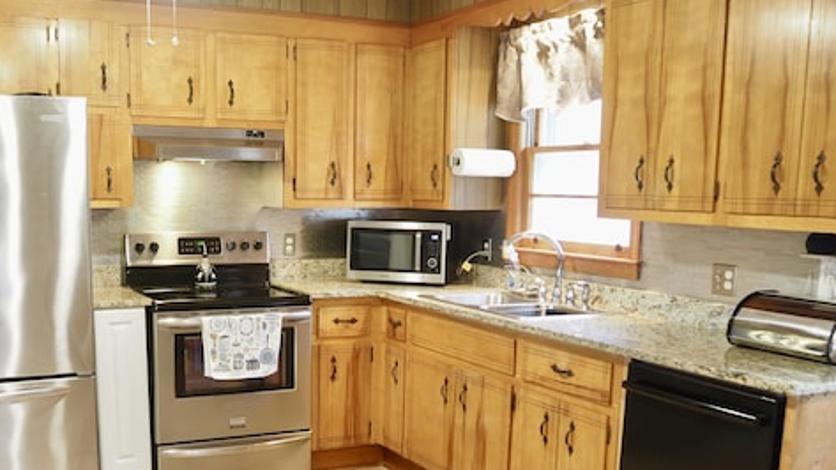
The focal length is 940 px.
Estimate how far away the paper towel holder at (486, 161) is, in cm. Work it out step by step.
Opposite edges: (448, 161), (516, 163)
Real span ≈ 33.0 cm
Apparent span = √((516 − 448)² + (163 − 161)²) = 68 px
Distance from the camera = focal length × real span / apparent span = 940 × 33.0 / 68 = 456.2 cm
